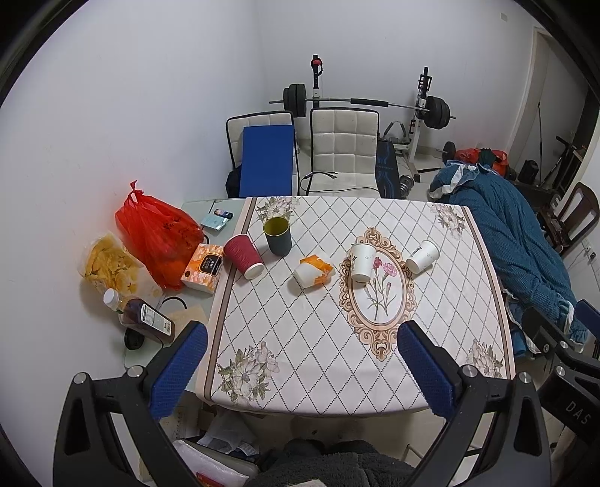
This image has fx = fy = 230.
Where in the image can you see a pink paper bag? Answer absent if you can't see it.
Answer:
absent
Give a pixel on a red bag, and its distance along the optical axis in m. Answer absent if you can't see it.
Answer:
(158, 234), 0.561 m
